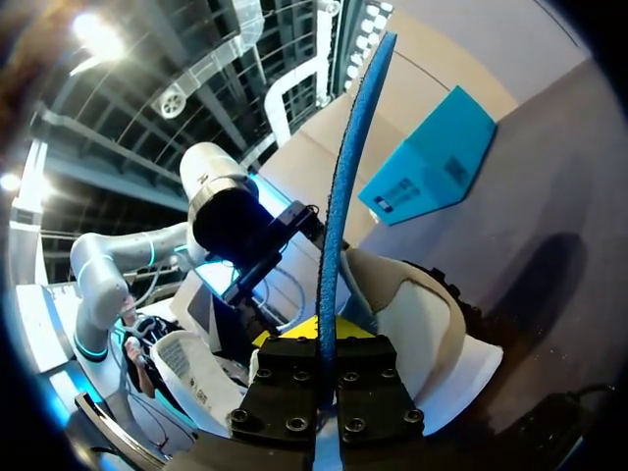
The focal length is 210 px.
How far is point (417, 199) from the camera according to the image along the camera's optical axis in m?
0.399

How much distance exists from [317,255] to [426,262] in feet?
5.852

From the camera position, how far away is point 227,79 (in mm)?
3085

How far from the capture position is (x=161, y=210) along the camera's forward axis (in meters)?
4.306

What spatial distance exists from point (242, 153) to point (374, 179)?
5.983 metres

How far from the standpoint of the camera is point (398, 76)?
1.529 metres

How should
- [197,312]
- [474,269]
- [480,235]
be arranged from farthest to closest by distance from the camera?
[197,312] → [480,235] → [474,269]

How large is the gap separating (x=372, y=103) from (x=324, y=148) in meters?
2.129

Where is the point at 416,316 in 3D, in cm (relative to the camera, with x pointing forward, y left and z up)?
(9.8, -4.7, -4.0)

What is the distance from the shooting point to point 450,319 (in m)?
0.093

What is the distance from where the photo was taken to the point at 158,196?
12.968 ft

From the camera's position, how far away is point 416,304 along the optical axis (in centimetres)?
10.1

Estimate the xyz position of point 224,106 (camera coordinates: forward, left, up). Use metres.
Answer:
(3.716, 2.491, 3.237)

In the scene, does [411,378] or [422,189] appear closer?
[411,378]

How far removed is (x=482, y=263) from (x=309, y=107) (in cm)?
671.4

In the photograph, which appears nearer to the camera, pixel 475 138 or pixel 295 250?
pixel 475 138

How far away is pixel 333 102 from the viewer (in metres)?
1.979
